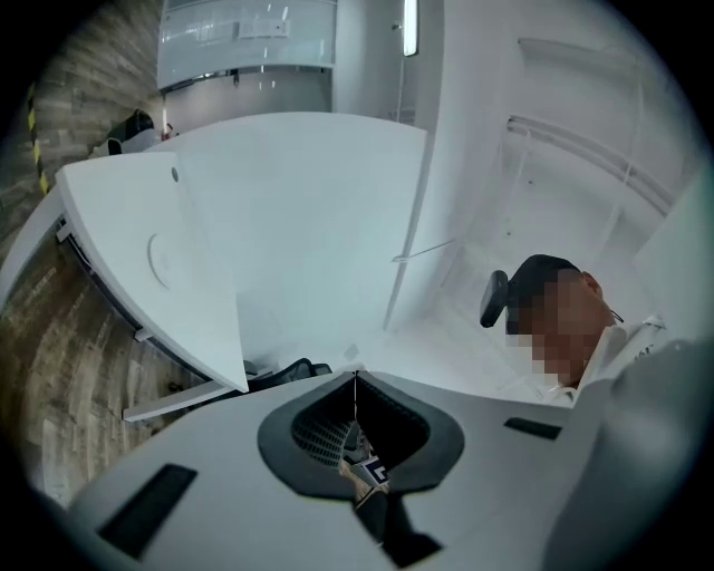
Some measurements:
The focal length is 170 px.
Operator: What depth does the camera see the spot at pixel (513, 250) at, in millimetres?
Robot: 1375 millimetres
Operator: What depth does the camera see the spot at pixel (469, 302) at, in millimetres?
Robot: 1925 millimetres
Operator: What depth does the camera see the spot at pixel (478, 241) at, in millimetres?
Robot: 1671 millimetres
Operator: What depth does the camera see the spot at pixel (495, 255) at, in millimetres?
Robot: 1553 millimetres
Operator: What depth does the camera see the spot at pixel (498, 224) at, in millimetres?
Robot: 1440 millimetres
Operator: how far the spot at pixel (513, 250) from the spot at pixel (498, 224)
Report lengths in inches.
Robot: 12.5 inches
